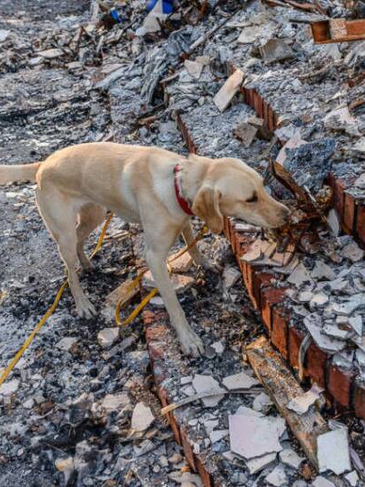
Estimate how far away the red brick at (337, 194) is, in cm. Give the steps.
Opposite edges: (334, 176), (340, 213)
Real span ≈ 23.8 cm
Span in pixels = √((340 − 334)² + (213 − 176)²) = 37 px
Focal length ≈ 530 px
Depth = focal length × real span ÷ span in pixels = 530 × 23.8 ÷ 37 = 340.9 cm
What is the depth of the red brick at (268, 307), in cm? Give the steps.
Opposite edges: (272, 286), (272, 331)
Real span ≈ 26.7 cm
Span in pixels = 331 − 286 = 45 px
Depth = focal length × real span ÷ span in pixels = 530 × 26.7 ÷ 45 = 314.5 cm
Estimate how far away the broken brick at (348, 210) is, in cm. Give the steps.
Opposite edges: (350, 194), (347, 232)
Real span ≈ 23.4 cm
Span in pixels = √((350 − 347)² + (232 − 194)²) = 38 px
Depth = focal length × real span ÷ span in pixels = 530 × 23.4 ÷ 38 = 326.4 cm
